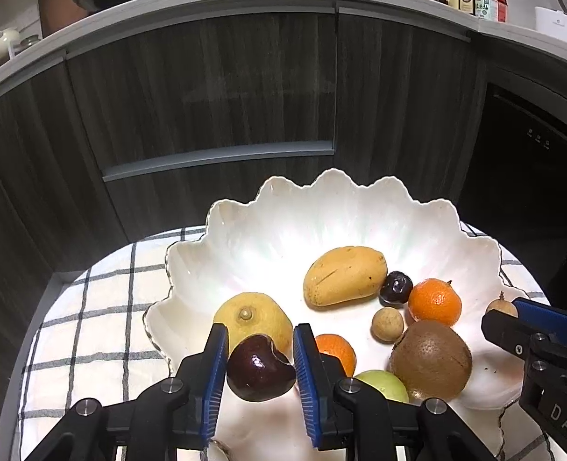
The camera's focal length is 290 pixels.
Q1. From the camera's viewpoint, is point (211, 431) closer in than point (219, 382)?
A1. Yep.

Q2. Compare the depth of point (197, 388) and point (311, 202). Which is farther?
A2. Point (311, 202).

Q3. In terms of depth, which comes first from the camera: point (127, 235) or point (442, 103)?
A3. Point (442, 103).

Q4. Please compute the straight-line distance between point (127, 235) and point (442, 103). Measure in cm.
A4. 94.5 centimetres.

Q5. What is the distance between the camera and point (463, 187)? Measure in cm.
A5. 72.8 centimetres.

